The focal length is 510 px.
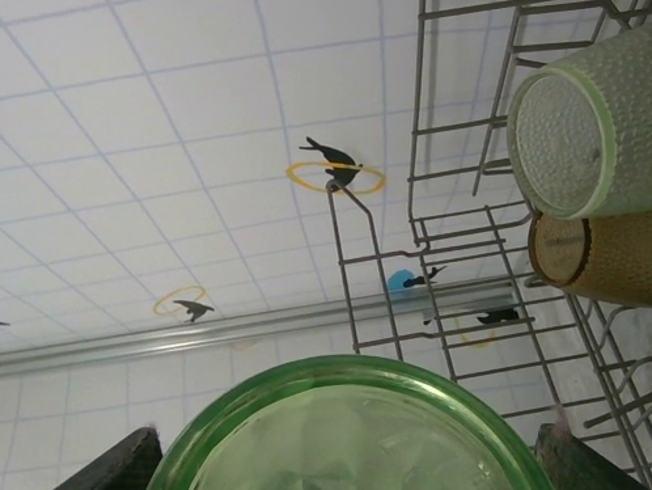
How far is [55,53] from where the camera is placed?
1.215 ft

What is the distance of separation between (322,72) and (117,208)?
266 millimetres

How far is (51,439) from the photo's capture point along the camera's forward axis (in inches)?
30.68

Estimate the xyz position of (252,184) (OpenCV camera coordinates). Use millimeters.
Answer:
(-75, -62, 529)

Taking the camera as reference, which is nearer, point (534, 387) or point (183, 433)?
point (183, 433)

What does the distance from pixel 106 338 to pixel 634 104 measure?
2.676 ft

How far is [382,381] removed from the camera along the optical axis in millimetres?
88

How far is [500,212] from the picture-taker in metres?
0.632

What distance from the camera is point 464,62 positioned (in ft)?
1.370

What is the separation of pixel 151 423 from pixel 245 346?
0.183m

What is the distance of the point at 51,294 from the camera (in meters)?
0.677

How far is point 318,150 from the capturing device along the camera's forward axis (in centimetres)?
49.5

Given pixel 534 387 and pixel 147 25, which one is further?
pixel 534 387

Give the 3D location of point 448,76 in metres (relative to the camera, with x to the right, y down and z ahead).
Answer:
(0.102, -0.140, 0.430)

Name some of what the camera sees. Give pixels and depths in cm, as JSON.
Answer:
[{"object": "amber cup", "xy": [634, 254], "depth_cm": 24.7}]

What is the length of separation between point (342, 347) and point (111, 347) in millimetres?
366

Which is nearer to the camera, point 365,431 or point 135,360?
point 365,431

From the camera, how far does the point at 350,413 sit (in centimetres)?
8.8
